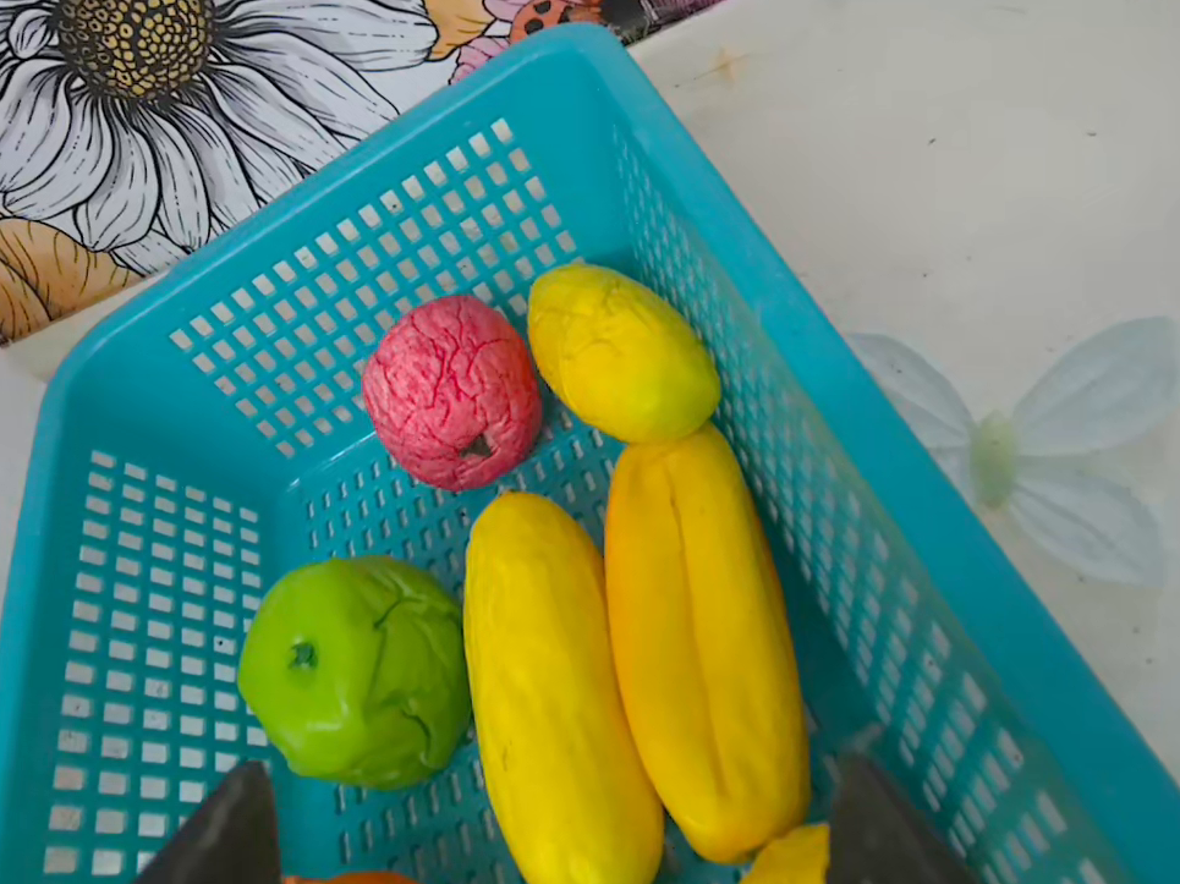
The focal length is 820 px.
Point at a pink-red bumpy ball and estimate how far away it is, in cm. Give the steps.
Pixel: (454, 391)
Endpoints: (380, 439), (529, 350)
Apparent span = sqrt((529 - 380)^2 + (439 - 350)^2) = 174 px
Real span ≈ 6.3 cm
Depth = focal length * real span / apparent span = 820 * 6.3 / 174 = 29.7 cm
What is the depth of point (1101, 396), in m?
0.266
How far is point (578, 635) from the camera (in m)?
0.243
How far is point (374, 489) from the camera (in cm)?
37.5
